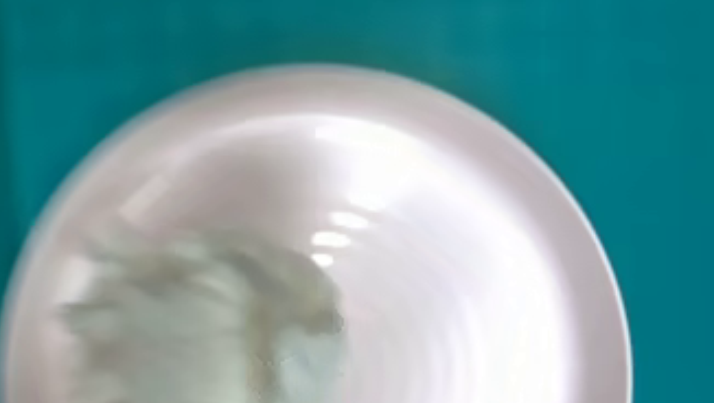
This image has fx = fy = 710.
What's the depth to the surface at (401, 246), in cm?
about 22.8 cm
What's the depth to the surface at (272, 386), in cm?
about 22.2 cm
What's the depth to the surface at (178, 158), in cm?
about 21.1 cm
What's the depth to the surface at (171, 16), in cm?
about 22.7 cm
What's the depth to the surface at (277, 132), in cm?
about 21.8 cm
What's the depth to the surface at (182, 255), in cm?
about 21.7 cm
